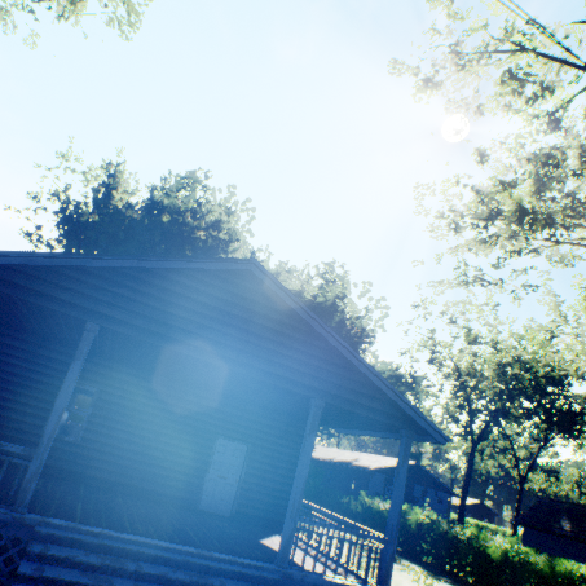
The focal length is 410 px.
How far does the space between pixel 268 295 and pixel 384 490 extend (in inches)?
1580

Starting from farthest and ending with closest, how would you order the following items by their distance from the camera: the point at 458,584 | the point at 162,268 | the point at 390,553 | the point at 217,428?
the point at 458,584 > the point at 217,428 > the point at 390,553 > the point at 162,268

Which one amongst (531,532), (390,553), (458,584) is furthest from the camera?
(531,532)

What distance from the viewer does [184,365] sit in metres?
9.39

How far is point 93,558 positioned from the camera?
6.06m

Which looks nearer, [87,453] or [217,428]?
[87,453]

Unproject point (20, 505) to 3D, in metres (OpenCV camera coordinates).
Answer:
(-4.54, 3.54, 6.19)

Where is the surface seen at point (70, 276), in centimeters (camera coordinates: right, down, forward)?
(-424, -30, 748)

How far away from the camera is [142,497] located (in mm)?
11183

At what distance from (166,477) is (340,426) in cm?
553

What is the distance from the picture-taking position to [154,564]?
6.65 meters

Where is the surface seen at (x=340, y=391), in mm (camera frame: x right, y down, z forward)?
(1042, 2267, 9425)

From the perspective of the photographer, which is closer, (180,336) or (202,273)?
(180,336)

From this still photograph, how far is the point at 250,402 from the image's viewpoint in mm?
13099

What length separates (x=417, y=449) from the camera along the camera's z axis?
72174mm

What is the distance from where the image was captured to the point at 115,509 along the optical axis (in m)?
8.82

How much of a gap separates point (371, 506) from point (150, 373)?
69.1 feet

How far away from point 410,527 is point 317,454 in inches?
1159

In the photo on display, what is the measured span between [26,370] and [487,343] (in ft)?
145

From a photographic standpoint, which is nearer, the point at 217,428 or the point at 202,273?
the point at 202,273

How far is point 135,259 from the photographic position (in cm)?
753

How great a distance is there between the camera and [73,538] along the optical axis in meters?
6.12

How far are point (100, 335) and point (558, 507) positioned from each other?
1412 inches
